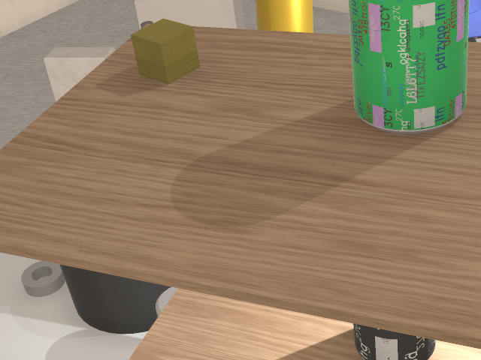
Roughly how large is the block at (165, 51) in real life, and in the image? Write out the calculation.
True size ≈ 4.3 cm
Edges: (136, 58), (195, 45)
Size in pixels = √((195 − 136)² + (58 − 45)²) = 60 px
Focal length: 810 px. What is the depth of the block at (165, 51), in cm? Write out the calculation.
Distance from the camera = focal length × true size / size in pixels = 810 × 4.3 / 60 = 58.0 cm
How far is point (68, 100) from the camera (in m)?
0.562
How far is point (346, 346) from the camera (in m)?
0.682
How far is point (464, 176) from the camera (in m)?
0.429
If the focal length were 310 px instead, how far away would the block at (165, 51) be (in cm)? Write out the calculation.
Distance from the camera = focal length × true size / size in pixels = 310 × 4.3 / 60 = 22.2 cm
